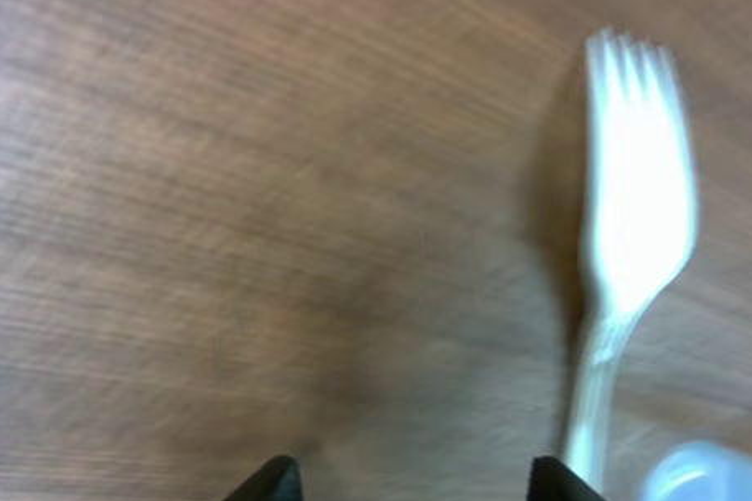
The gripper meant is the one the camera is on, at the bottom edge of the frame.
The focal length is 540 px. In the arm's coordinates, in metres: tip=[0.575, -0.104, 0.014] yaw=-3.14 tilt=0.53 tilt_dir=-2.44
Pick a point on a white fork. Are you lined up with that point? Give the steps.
White fork: pixel (640, 208)
Where the gripper would land: (373, 438)
Gap right in the image ~ 0.069 m
Gap up in the image ~ 0.051 m
Image right, in the arm's axes = (cos(yaw), sin(yaw)) = (cos(-3.14), sin(-3.14)) = (-1.000, -0.002)
Image up, in the arm's axes = (-sin(yaw), cos(yaw)) = (0.002, -1.000)
Move = gap right * image right + gap up * image up = 0.069 * (-1.000, -0.002) + 0.051 * (0.002, -1.000) = (-0.069, -0.051) m
Target = tip + move = (0.575, -0.104) + (-0.069, -0.051) = (0.506, -0.155) m
Length of the move = sqrt((-0.069)**2 + (-0.051)**2) = 0.086 m
Lined up (within 0.02 m)? 0.086 >= 0.02, so no
